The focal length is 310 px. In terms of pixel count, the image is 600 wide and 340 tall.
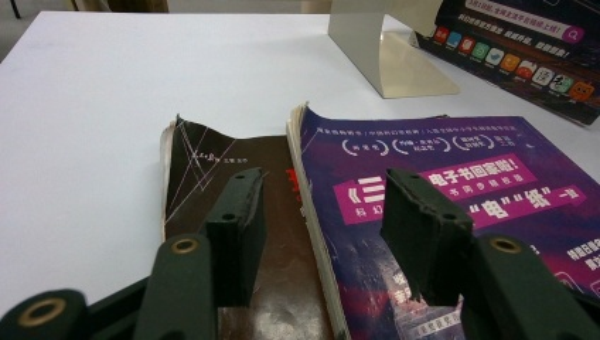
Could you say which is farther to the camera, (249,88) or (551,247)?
(249,88)

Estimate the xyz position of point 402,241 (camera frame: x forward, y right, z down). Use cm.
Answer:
(8.9, 3.0, 2.1)

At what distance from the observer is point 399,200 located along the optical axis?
9.0cm

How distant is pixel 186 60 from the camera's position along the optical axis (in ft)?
0.90

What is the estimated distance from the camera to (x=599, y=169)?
225mm

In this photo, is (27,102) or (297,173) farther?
(27,102)

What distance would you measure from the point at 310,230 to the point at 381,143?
78 millimetres

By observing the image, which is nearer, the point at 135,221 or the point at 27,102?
the point at 135,221

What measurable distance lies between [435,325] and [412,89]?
209 mm

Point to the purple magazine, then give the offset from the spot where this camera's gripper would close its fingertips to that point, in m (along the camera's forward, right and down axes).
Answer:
[453,163], offset (0.075, 0.085, -0.011)

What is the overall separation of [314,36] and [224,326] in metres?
0.31

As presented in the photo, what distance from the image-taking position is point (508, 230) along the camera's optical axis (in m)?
0.16

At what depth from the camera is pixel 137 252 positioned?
0.469 feet

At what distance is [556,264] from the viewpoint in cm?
14.7

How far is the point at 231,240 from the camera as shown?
72 mm

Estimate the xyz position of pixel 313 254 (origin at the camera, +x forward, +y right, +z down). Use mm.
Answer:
(145, 6, 40)

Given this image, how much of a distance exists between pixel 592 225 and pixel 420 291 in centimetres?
15.3

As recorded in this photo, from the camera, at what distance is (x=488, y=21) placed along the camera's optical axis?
0.29 meters
